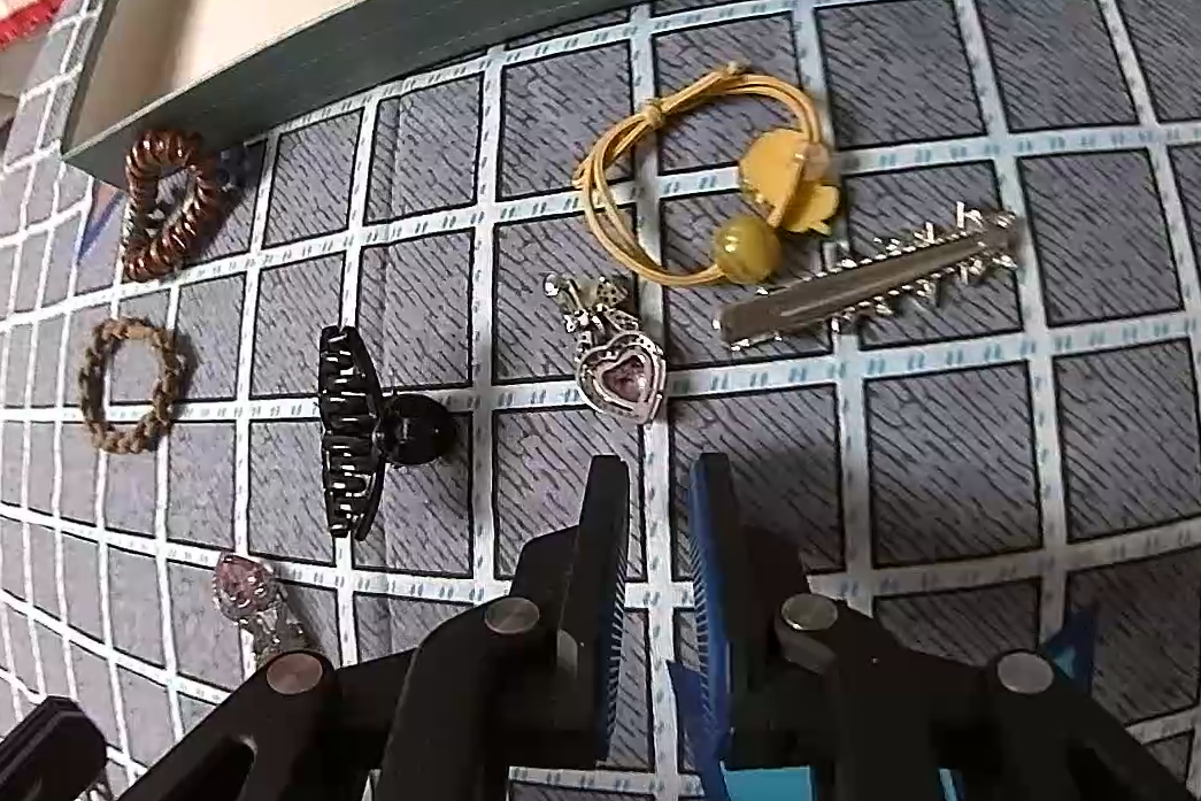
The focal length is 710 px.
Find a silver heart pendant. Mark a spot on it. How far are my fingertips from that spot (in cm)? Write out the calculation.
Where the fingertips would meet: at (658, 495), depth ≈ 12.9 cm
Silver heart pendant: at (616, 375), depth ≈ 14.5 cm
Ahead = object depth − fingertip depth = 14.5 − 12.9 = 1.6 cm
Right of the fingertips ≈ -0.8 cm
Down from the fingertips ≈ -2.1 cm
Distance = √(ahead² + right² + down²) = √(1.6² + (-0.8)² + (-2.1)²) = 2.8 cm
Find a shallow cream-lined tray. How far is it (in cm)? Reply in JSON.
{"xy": [183, 53], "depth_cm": 21.4}
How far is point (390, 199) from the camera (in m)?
0.172
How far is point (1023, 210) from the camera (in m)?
0.132
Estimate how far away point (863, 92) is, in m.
0.147
